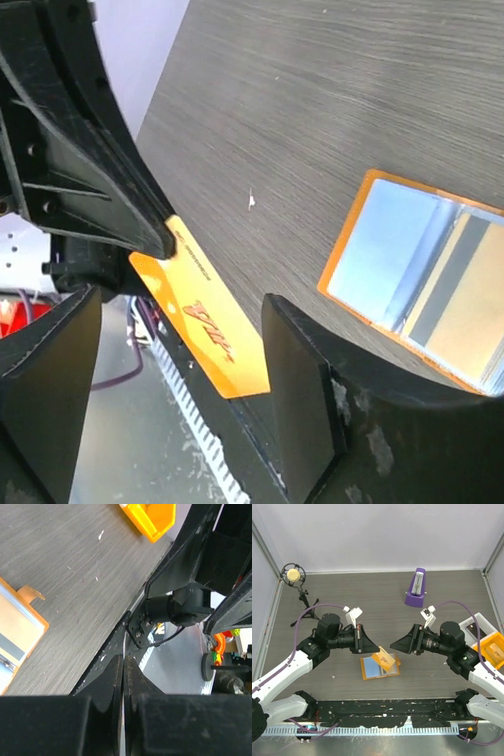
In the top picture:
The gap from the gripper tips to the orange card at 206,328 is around 6 centimeters.
